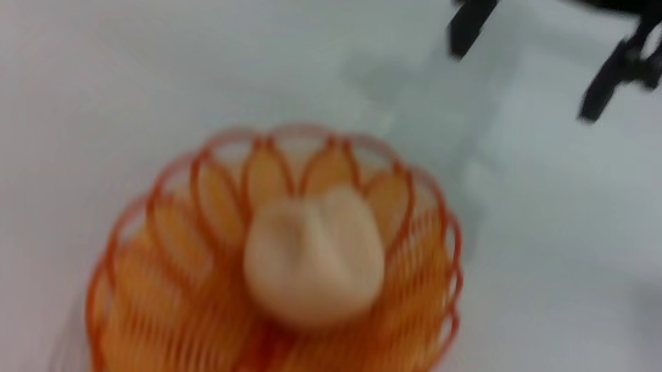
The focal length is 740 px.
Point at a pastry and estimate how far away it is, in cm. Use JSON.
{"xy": [315, 259], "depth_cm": 28.0}
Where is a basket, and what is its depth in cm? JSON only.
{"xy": [183, 354], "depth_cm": 27.7}
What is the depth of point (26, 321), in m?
0.286
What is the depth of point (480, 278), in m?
0.368
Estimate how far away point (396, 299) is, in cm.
31.7
